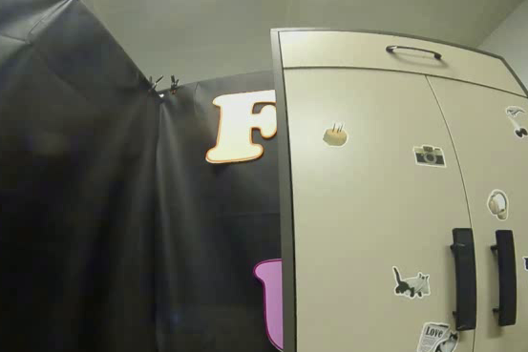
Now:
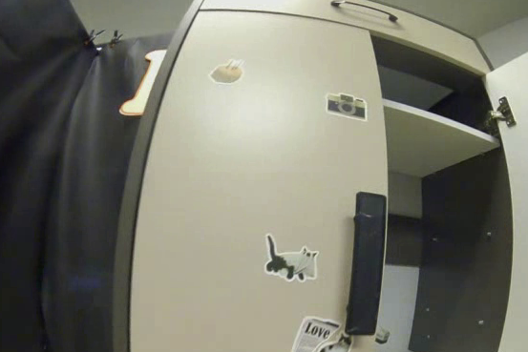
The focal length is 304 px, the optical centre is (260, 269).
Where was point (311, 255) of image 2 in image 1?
[425, 277]
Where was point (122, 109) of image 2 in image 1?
[208, 156]
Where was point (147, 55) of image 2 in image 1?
[214, 101]
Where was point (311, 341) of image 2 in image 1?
[430, 340]
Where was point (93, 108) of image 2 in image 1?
[175, 155]
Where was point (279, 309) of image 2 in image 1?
[406, 320]
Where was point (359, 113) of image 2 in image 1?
[439, 160]
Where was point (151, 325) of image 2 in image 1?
[312, 343]
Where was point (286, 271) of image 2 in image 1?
[409, 291]
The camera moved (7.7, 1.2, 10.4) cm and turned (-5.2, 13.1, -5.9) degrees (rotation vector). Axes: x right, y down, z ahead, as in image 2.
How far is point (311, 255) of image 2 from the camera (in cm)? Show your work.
In image 1: (425, 277)
Lens distortion: too large to triangulate
Depth by eye ≈ 29.2 cm
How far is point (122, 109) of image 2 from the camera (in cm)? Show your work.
In image 1: (208, 156)
Lens distortion: too large to triangulate
Depth by eye ≈ 68.3 cm
